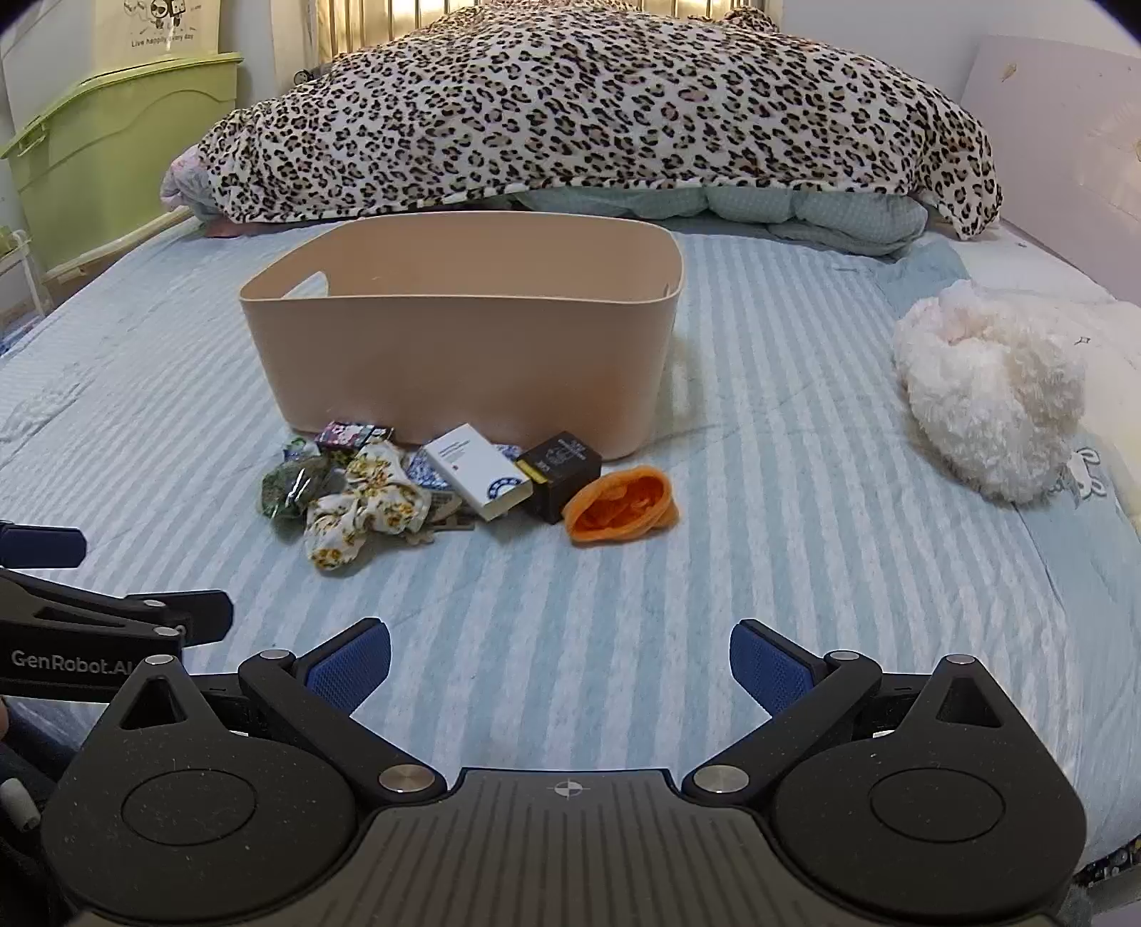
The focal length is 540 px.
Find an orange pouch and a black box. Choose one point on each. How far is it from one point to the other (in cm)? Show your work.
Orange pouch: at (621, 503), depth ≈ 29.0 cm
Black box: at (560, 471), depth ≈ 29.4 cm
Offset in the image plane ≈ 3.7 cm
Depth offset = 29.4 − 29.0 = 0.4 cm
Straight-line distance = √(offset in the image plane² + depth offset²) = √(3.7² + 0.4²) = 3.7 cm
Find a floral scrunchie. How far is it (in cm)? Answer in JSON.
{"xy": [364, 507], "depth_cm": 27.0}
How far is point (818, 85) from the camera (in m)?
0.534
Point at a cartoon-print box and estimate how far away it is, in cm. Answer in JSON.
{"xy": [354, 433], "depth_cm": 32.6}
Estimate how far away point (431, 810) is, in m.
0.052
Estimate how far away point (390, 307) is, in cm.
26.7
